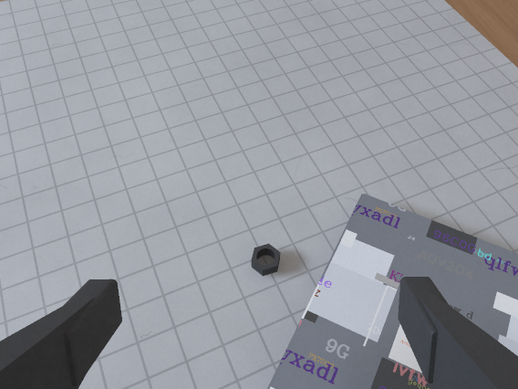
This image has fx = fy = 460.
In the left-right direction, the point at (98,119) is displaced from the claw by 105 millimetres left.
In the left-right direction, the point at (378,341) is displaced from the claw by 47 millimetres right.
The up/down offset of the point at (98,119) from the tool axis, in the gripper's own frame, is 43 millimetres up.
